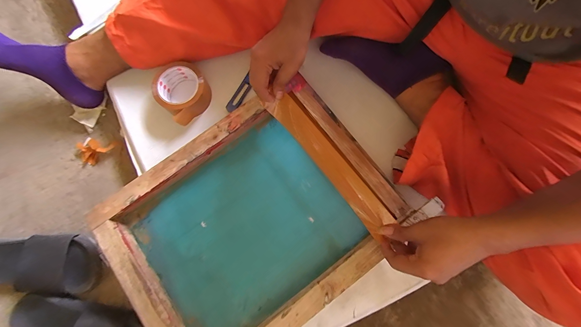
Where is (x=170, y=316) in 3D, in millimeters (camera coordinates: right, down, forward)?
(-200, 256, 421)

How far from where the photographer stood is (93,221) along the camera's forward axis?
44.4cm

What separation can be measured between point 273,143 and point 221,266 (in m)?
0.253

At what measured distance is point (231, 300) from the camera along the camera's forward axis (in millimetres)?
453

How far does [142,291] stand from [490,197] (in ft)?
1.875

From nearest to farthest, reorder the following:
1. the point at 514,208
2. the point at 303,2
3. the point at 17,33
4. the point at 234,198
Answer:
the point at 514,208 → the point at 303,2 → the point at 234,198 → the point at 17,33

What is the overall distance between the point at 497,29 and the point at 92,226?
673mm

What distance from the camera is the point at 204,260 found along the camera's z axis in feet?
1.532

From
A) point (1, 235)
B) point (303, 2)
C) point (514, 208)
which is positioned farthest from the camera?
point (1, 235)

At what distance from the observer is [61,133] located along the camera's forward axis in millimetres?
596

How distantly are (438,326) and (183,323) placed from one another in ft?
1.549

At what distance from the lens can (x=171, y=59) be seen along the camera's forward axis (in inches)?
19.37

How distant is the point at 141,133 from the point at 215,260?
29.6 centimetres

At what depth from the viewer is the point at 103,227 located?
440 millimetres

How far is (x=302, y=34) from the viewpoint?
1.271 ft

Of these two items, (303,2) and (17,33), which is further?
(17,33)

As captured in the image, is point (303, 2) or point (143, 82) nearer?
point (303, 2)

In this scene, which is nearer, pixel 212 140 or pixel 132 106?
pixel 212 140

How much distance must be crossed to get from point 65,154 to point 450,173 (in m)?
0.806

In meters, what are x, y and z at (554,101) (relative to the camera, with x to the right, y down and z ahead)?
(0.363, -0.085, 0.347)

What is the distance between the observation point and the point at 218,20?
1.482 feet

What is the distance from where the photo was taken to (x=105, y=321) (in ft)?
1.510

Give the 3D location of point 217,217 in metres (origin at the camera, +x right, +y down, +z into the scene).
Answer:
(-0.140, 0.102, 0.480)
